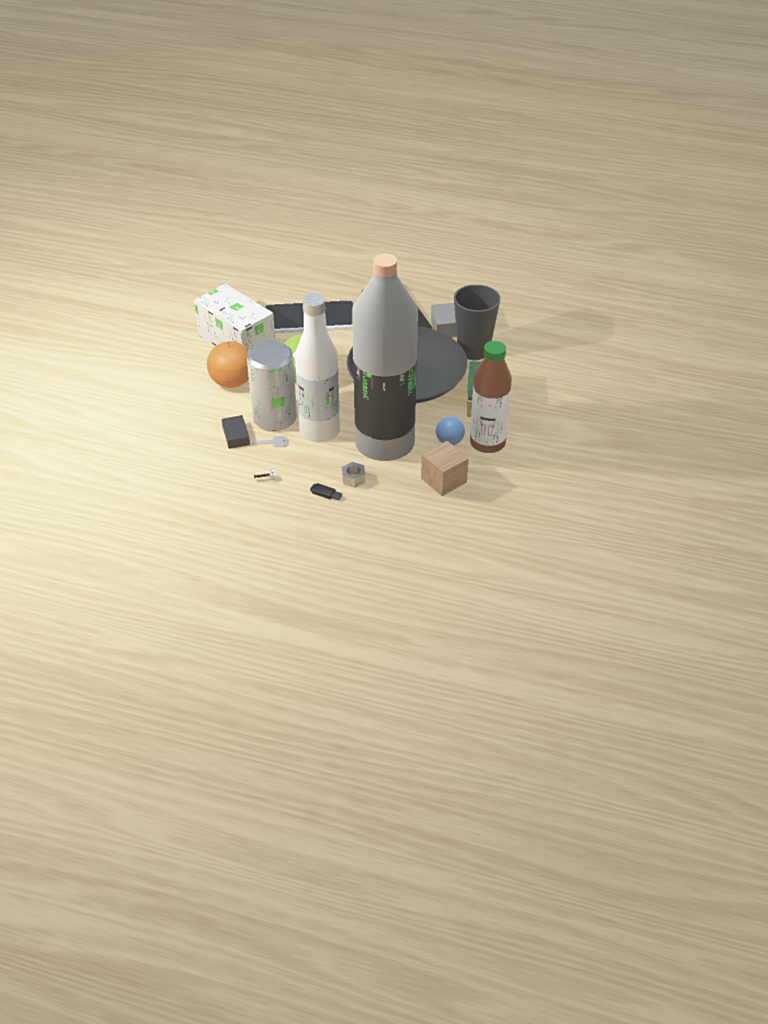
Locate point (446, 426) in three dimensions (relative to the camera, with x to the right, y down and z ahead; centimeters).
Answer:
(9.0, -12.3, 178.3)

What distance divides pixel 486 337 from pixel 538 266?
289mm

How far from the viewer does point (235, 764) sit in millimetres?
1420

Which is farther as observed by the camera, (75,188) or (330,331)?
(75,188)

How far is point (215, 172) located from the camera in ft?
7.79

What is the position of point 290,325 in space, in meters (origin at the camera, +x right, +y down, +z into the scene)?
(-0.152, -0.303, 2.009)

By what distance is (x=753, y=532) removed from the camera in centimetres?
168.6

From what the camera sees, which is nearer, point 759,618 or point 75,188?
point 759,618

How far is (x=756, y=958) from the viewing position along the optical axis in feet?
4.12

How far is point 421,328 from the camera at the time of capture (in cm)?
195.2

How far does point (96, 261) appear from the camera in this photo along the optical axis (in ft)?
7.07

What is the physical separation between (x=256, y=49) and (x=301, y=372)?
1329 mm

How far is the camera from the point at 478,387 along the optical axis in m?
1.73

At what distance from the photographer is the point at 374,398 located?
1.71 metres

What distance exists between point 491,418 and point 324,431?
0.24 metres

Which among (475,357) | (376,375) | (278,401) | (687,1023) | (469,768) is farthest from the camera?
(475,357)

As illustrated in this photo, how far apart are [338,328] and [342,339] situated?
2.6 centimetres
